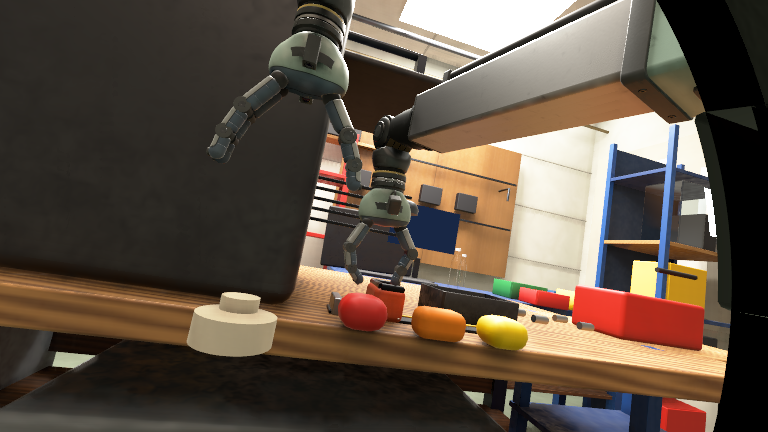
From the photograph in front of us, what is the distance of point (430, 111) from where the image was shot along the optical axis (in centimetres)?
44.4

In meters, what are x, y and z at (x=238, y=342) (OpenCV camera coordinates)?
(-0.128, 0.111, 0.293)

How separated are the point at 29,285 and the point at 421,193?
3.067 meters

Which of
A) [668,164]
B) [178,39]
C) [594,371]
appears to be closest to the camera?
[178,39]

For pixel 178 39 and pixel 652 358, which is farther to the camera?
pixel 652 358

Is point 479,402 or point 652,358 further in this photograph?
point 479,402

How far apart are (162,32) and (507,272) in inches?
149.70

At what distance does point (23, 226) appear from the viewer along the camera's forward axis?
440 mm

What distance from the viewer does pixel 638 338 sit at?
0.916m

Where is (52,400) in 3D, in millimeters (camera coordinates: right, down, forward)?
(-460, 256, 464)

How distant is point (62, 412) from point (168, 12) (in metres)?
0.577

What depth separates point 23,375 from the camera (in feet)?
3.544

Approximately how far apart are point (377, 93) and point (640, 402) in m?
1.095

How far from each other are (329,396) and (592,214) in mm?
4251

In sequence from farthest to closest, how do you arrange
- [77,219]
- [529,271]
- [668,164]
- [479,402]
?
[529,271], [479,402], [668,164], [77,219]

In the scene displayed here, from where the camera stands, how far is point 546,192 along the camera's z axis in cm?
395.8

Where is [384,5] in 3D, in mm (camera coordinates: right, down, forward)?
(5, -1933, 3068)

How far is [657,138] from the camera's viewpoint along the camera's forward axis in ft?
11.144

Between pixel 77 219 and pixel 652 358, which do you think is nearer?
pixel 77 219

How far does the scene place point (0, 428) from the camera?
41.6 cm

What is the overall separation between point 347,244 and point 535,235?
150.02 inches

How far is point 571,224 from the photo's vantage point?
4.009 metres

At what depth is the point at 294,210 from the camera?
523 millimetres
